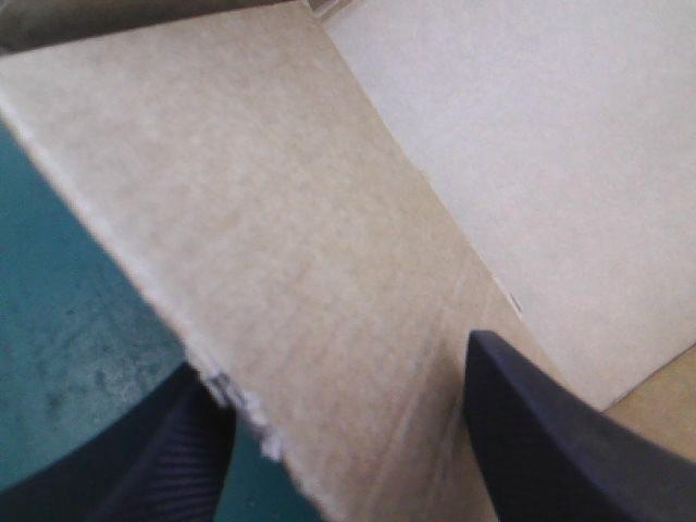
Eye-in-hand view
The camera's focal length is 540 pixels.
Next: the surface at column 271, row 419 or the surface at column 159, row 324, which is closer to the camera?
surface at column 271, row 419

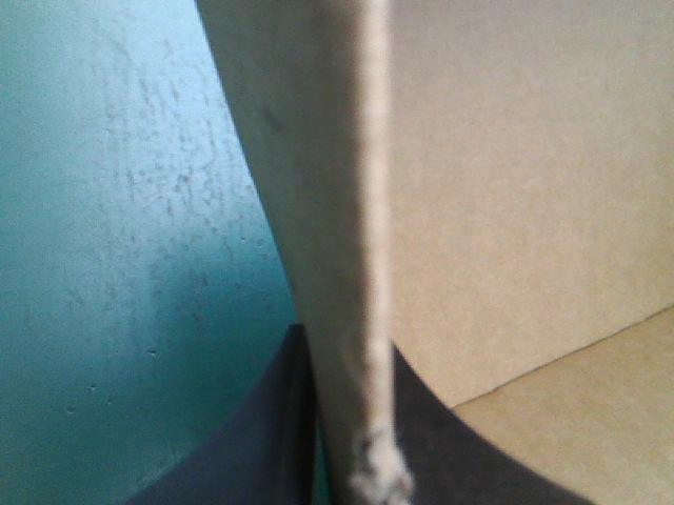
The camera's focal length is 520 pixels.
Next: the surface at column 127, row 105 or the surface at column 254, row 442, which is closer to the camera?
surface at column 254, row 442

